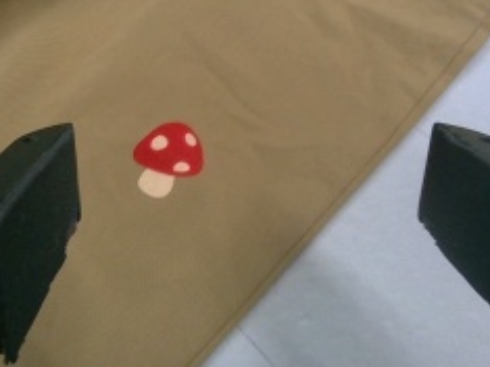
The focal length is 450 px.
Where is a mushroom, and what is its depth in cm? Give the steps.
Pixel: (169, 149)
Edge pixels: (139, 176), (194, 138)
Size in the image = √((194 - 139)² + (176 - 138)²) = 67 px
Real size ≈ 2.4 cm
Depth = focal length · real size / size in the image = 450 · 2.4 / 67 = 16.1 cm
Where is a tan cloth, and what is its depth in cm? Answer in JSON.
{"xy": [272, 15], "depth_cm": 19.3}
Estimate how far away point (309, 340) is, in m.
0.129
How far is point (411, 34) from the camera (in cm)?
18.4
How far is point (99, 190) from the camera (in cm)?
15.9
